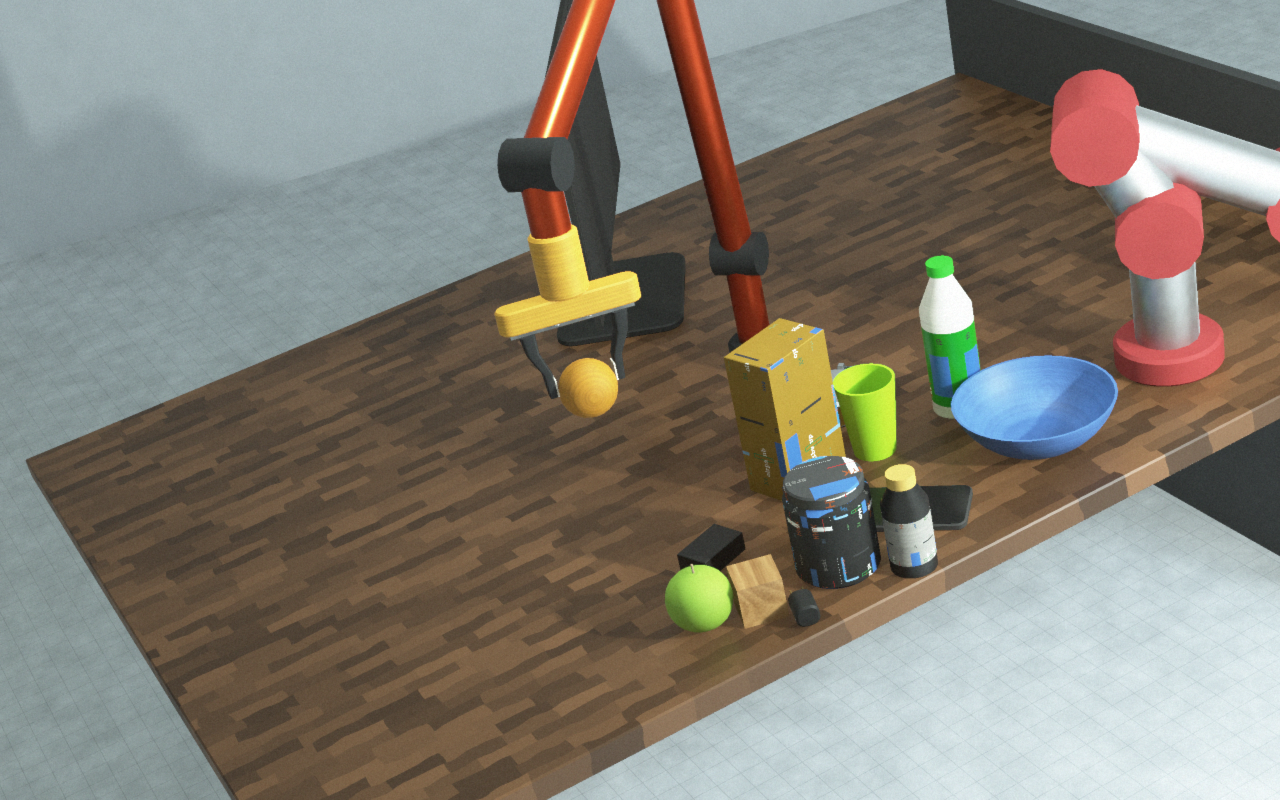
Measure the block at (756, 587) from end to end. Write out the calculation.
Actual span: about 6.5 cm
Endpoints: (749, 560), (766, 622)
Apparent span = sqrt((766 - 749)^2 + (622 - 560)^2) = 64 px
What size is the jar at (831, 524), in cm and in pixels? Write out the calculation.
Actual span: about 13.5 cm
Endpoints: (819, 457), (842, 587)
Apparent span = sqrt((842 - 819)^2 + (587 - 457)^2) = 132 px
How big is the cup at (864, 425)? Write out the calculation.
Actual span: about 10.9 cm
Endpoints: (863, 364), (866, 460)
Apparent span = sqrt((866 - 863)^2 + (460 - 364)^2) = 96 px
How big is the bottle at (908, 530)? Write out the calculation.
Actual span: about 12.1 cm
Endpoints: (898, 465), (916, 577)
Apparent span = sqrt((916 - 898)^2 + (577 - 465)^2) = 113 px
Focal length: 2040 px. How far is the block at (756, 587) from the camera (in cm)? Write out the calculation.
Depth = focal length * actual span / apparent span = 2040 * 6.5 / 64 = 207.2 cm
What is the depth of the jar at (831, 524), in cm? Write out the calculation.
Depth = focal length * actual span / apparent span = 2040 * 13.5 / 132 = 208.6 cm
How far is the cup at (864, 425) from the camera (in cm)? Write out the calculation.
Depth = focal length * actual span / apparent span = 2040 * 10.9 / 96 = 231.6 cm
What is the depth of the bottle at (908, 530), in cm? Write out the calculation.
Depth = focal length * actual span / apparent span = 2040 * 12.1 / 113 = 218.4 cm
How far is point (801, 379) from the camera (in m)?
2.212
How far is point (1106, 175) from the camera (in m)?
2.200
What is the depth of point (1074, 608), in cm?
298.0
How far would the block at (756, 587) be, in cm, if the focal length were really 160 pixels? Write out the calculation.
Depth = focal length * actual span / apparent span = 160 * 6.5 / 64 = 16.2 cm
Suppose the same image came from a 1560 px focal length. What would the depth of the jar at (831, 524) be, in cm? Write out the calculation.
Depth = focal length * actual span / apparent span = 1560 * 13.5 / 132 = 159.5 cm
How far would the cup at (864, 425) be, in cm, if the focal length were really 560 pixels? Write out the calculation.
Depth = focal length * actual span / apparent span = 560 * 10.9 / 96 = 63.6 cm
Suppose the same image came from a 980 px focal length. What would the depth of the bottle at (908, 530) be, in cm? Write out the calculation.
Depth = focal length * actual span / apparent span = 980 * 12.1 / 113 = 104.9 cm
